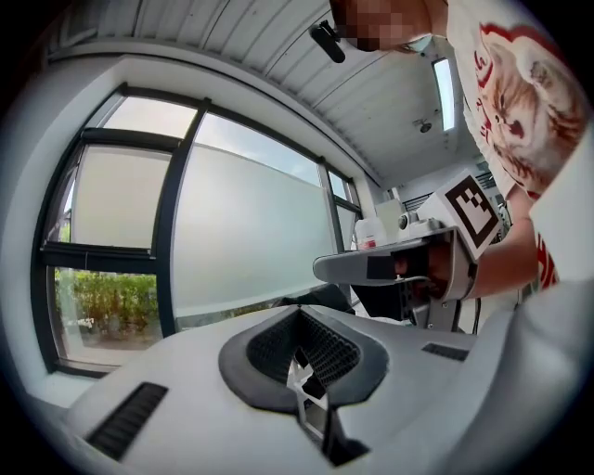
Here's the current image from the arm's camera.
- the point at column 380, row 242 or the point at column 280, row 173 farther away: The point at column 280, row 173
- the point at column 339, row 186 depth estimate: 2.46 meters
- distant one of the point at column 392, row 232, the point at column 321, row 203: The point at column 392, row 232
- the point at column 382, row 180 camera distance: 3.48 meters
- the point at column 372, row 190 range from camera: 2.68 meters
- the point at column 392, row 232 distance from the point at column 372, row 190: 1.08 meters
